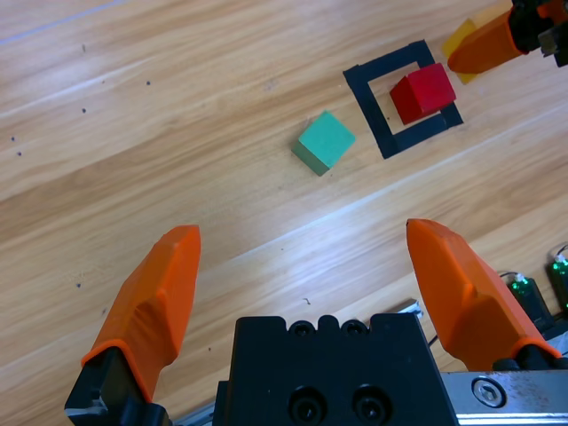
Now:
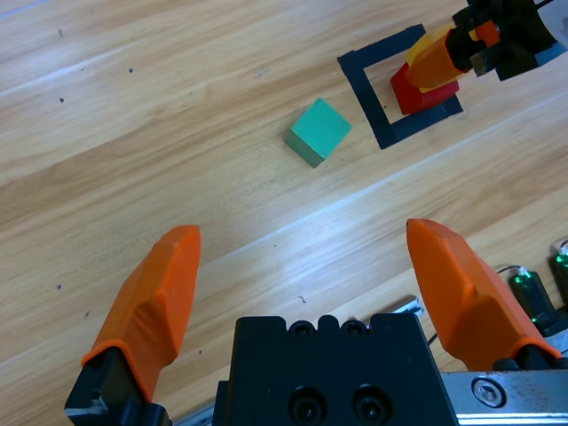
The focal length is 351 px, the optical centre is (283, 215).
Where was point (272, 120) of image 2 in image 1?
[281, 130]
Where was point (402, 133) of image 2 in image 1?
[404, 143]
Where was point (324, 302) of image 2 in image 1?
[327, 304]
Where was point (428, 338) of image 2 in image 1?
[428, 339]
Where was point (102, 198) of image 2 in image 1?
[120, 202]
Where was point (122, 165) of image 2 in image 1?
[138, 172]
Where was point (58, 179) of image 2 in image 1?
[79, 184]
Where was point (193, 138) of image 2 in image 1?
[205, 146]
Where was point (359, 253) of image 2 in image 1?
[362, 257]
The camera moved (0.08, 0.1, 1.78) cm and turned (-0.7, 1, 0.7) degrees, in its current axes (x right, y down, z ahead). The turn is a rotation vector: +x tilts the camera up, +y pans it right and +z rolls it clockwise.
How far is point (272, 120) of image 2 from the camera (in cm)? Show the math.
In image 1: (281, 130)
Lens distortion: small
Corrected for the turn = (281, 130) rotated by (0.7, -1, -0.7) degrees = (274, 125)
Parallax in y = 125 - 120 = 5 px, too small to triangulate
Estimated depth ≈ 33.6 cm
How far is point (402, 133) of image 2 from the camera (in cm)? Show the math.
In image 1: (404, 143)
Lens distortion: small
Corrected for the turn = (404, 143) rotated by (0.7, -1, -0.7) degrees = (397, 138)
Parallax in x = 397 - 402 = -5 px, too small to triangulate
Estimated depth ≈ 35.2 cm
